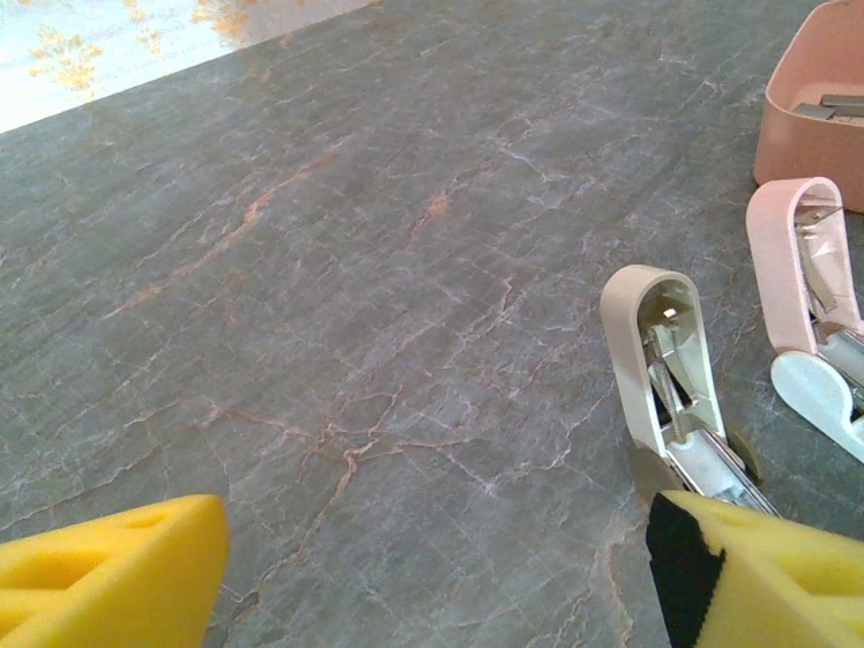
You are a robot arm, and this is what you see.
left-right and up-down from the tool axis to the salmon-pink tray located at column 797, row 135 = right by 15.6 centimeters / up by 4.7 centimeters
fingertip-to-beige mini stapler located at column 662, row 365 lateral offset = right by 6.5 centimeters
forward reach from the jaw tips to the salmon-pink tray located at column 797, row 135 = 17.3 centimeters
